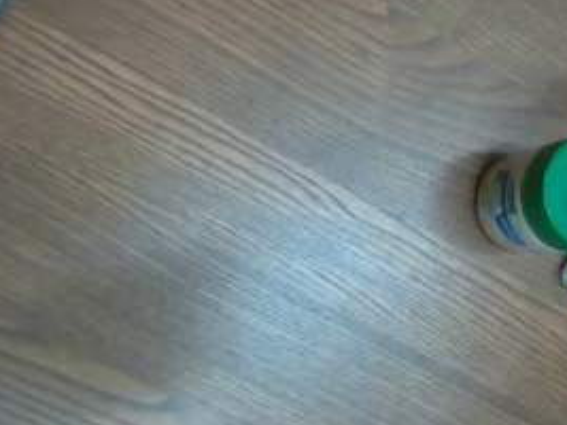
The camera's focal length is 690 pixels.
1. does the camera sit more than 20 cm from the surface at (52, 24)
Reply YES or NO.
YES.
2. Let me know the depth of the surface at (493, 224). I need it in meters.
0.43 m.
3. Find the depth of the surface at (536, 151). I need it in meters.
0.40 m, roughly.
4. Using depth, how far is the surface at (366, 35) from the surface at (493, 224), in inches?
I get 6 in.
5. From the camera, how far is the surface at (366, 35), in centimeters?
45 cm.
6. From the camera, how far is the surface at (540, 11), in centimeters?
It's roughly 47 cm from the lens.
